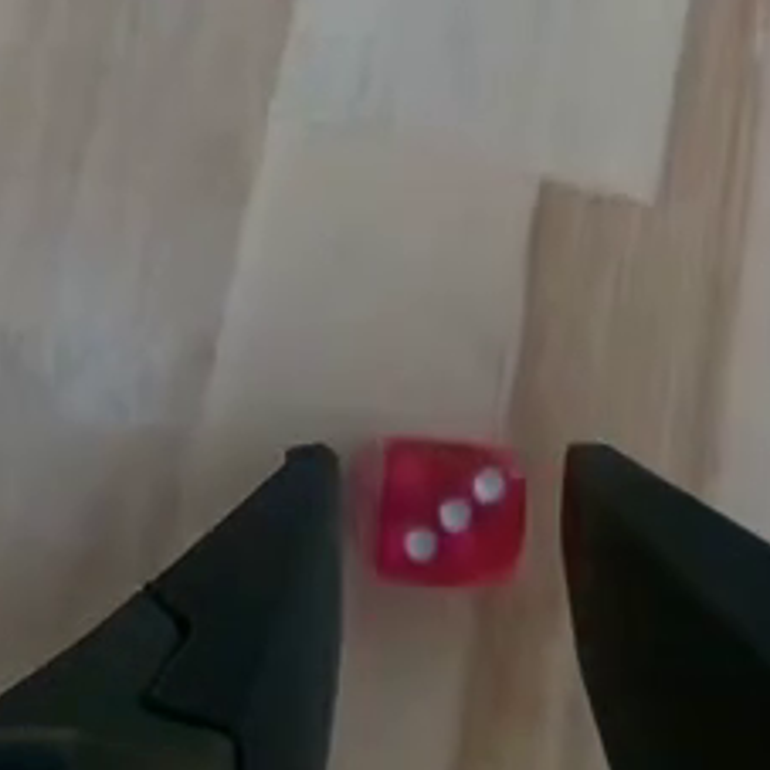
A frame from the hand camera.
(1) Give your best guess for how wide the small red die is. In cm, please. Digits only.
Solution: 1.6
